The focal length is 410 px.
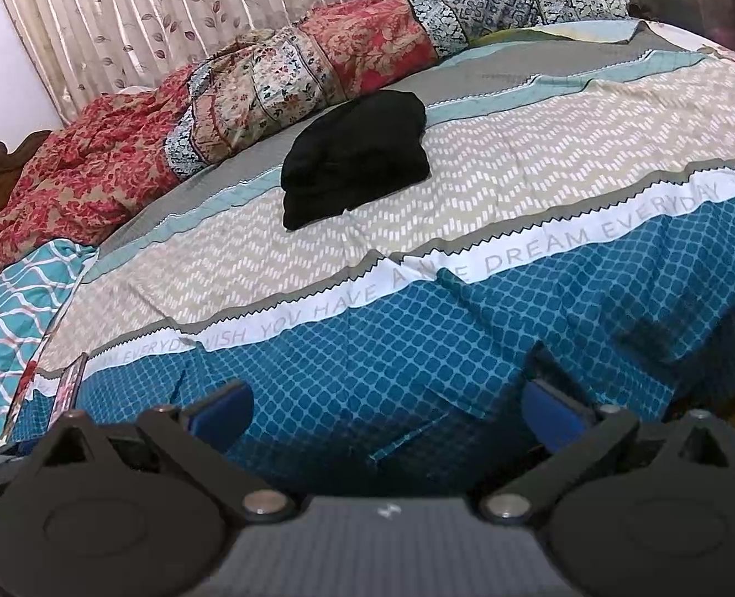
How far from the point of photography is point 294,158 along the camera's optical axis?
51.8cm

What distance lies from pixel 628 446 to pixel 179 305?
51.6 centimetres

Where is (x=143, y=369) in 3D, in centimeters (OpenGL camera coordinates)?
(-25.9, -8.3, -42.2)

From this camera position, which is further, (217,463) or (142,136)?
(142,136)

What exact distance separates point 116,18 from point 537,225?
1651 mm

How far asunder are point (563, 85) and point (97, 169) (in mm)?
1124

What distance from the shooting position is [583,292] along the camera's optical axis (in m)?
0.271

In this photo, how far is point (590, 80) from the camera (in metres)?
0.470

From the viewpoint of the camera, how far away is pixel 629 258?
26.3 cm

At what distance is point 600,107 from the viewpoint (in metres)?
0.426

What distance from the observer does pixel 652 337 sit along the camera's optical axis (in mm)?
253

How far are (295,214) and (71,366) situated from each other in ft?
1.426

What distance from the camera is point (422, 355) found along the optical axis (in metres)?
0.293

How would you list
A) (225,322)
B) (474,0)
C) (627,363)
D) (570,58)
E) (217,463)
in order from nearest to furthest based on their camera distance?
(217,463) → (627,363) → (225,322) → (570,58) → (474,0)

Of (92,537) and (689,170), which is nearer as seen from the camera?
(92,537)

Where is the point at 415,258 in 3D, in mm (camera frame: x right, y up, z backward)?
(41, 34, -354)

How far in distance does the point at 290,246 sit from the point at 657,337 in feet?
1.323

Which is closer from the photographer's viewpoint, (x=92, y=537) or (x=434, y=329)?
(x=92, y=537)

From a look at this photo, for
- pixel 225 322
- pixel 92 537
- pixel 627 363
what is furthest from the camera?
pixel 225 322

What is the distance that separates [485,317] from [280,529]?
253 millimetres

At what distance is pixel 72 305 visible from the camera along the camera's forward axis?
2.330 feet

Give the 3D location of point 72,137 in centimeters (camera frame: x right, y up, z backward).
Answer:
(-97.3, 51.2, -101.5)

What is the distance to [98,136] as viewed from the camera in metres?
1.005
